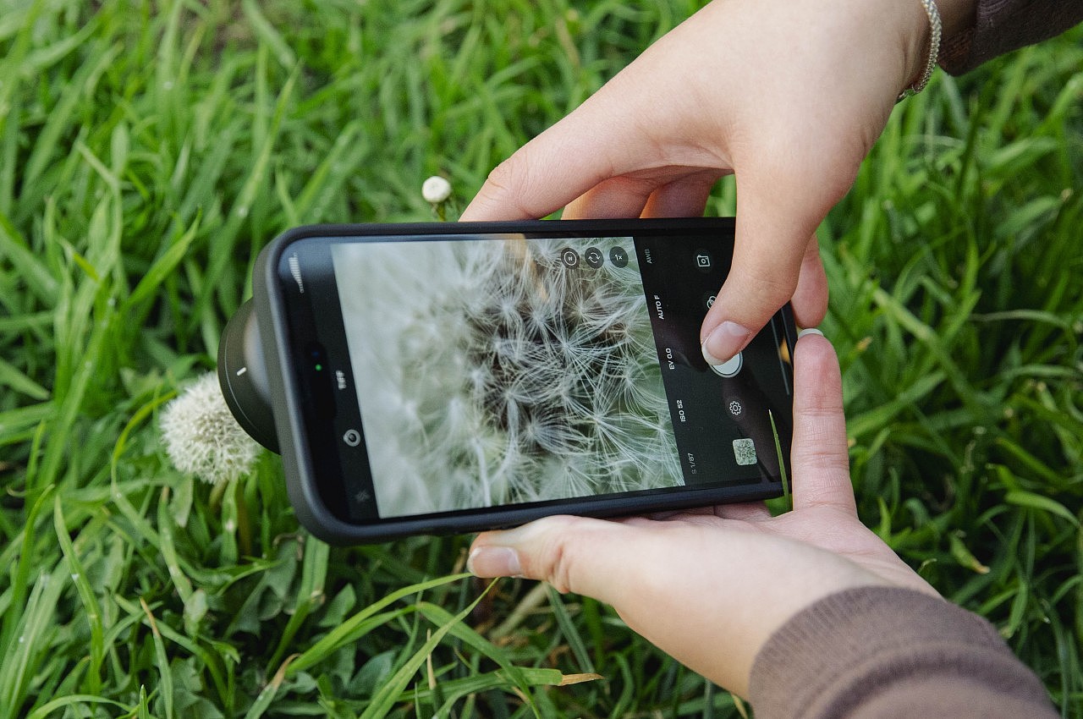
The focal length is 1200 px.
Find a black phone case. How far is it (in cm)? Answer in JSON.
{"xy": [448, 521], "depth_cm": 34.3}
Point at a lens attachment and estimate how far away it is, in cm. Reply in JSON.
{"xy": [246, 377], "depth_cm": 35.1}
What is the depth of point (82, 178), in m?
0.480
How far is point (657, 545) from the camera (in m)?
0.323
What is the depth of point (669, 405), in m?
0.382
